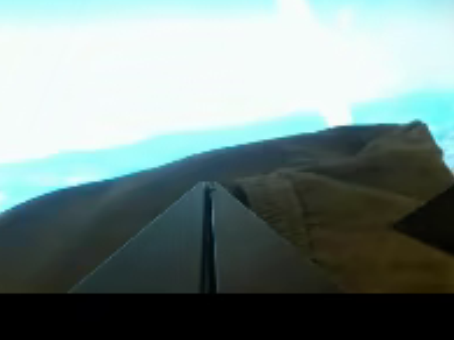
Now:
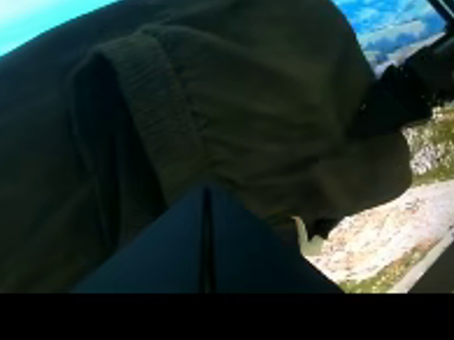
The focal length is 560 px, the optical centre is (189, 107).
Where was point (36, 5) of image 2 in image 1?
[181, 126]
